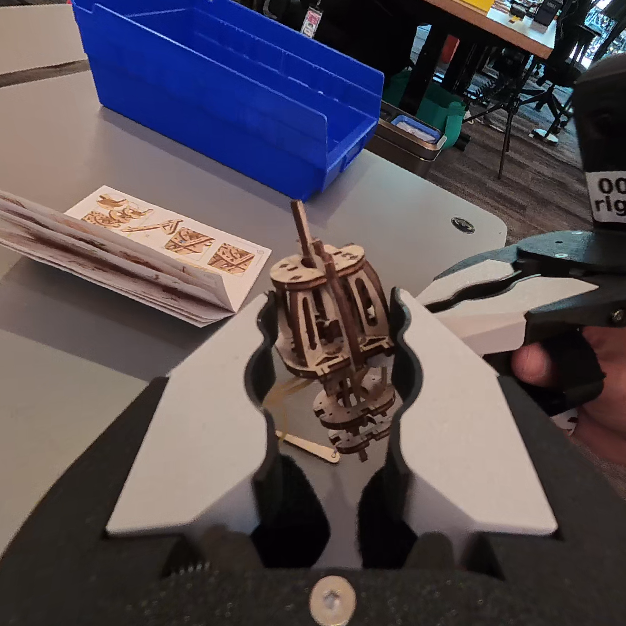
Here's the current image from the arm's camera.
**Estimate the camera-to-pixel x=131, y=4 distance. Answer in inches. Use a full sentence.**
In camera coordinates, pixel x=131, y=4 has a depth of 18.6 inches.

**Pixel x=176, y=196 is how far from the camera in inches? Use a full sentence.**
The range from the camera to pixel x=176, y=196 is 15.8 inches.

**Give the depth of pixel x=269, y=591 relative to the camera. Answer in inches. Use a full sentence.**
The camera sees pixel x=269, y=591 at a depth of 1.9 inches.

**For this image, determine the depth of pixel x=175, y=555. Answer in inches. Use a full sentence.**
The distance from the camera to pixel x=175, y=555 is 2.3 inches.

